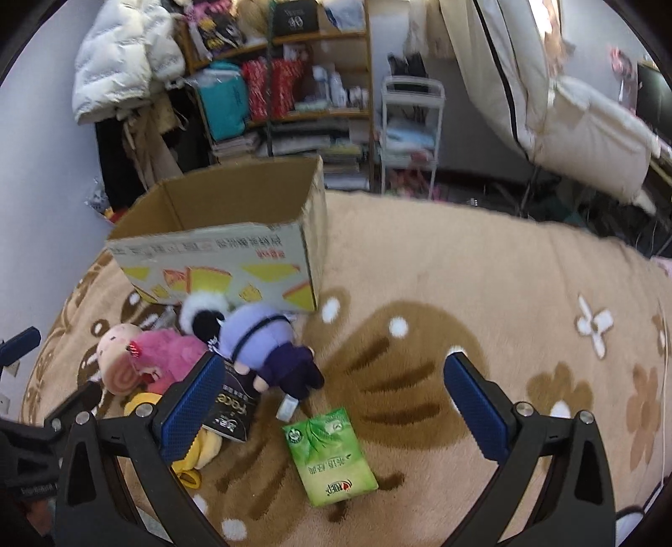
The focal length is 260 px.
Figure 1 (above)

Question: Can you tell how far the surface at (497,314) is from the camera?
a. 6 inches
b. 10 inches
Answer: b. 10 inches

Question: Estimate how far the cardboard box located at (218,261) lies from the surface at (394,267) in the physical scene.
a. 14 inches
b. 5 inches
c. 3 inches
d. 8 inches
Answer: d. 8 inches

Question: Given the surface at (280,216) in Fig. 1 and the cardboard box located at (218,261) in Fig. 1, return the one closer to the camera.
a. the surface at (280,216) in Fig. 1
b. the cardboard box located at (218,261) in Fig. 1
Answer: b. the cardboard box located at (218,261) in Fig. 1

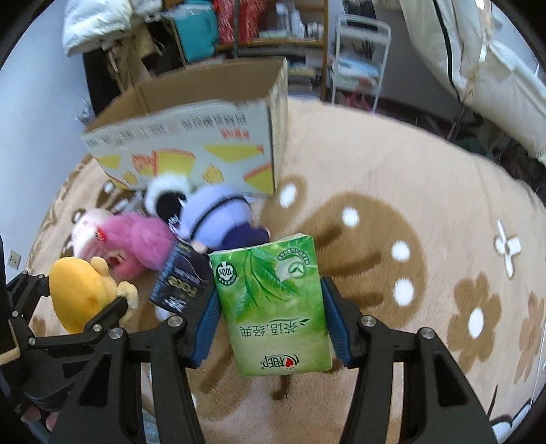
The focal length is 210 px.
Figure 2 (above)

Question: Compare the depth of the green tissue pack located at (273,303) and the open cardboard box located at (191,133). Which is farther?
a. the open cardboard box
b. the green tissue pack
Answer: a. the open cardboard box

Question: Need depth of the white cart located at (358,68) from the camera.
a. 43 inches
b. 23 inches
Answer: b. 23 inches

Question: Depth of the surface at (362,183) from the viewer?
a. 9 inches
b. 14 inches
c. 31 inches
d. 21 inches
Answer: a. 9 inches

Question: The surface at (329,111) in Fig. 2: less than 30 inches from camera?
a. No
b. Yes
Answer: b. Yes

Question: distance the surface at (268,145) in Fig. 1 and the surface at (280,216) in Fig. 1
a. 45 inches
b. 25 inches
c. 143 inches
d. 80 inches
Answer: b. 25 inches

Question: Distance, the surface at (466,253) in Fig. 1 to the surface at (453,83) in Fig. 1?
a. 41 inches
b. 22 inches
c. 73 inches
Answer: a. 41 inches

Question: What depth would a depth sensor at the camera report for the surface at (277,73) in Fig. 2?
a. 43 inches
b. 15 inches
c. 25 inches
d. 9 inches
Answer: d. 9 inches

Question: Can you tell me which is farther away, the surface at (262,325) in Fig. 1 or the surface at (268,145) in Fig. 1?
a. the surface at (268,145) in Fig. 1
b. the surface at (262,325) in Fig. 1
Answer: a. the surface at (268,145) in Fig. 1

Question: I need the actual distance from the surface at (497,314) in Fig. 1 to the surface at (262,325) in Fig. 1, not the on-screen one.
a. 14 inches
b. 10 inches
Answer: b. 10 inches

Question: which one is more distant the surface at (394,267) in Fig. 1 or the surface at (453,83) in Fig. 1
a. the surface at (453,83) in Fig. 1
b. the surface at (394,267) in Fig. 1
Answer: a. the surface at (453,83) in Fig. 1

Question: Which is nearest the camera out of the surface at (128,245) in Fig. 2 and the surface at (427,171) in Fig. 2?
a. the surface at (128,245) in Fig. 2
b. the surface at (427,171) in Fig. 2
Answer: a. the surface at (128,245) in Fig. 2

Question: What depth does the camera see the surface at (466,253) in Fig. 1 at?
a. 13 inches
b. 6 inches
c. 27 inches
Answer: a. 13 inches

